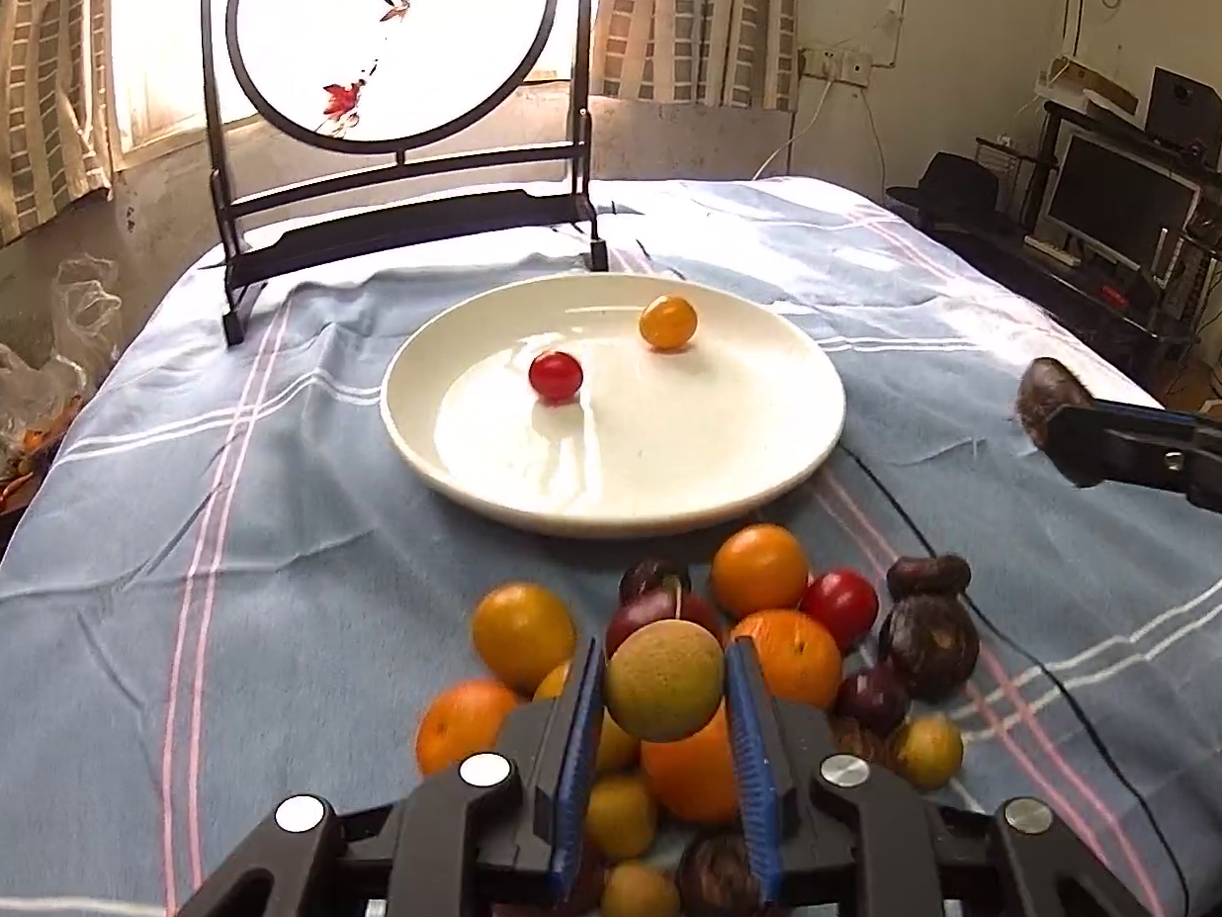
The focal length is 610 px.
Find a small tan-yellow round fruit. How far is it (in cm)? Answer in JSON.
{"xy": [665, 681], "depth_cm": 11.0}
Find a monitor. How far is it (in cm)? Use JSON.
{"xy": [1115, 194], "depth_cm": 108.7}
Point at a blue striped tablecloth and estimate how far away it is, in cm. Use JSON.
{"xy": [176, 550], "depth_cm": 24.3}
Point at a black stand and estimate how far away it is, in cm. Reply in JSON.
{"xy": [393, 36], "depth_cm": 36.7}
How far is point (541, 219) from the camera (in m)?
0.538
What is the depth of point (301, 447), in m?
0.288
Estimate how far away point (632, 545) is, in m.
0.273
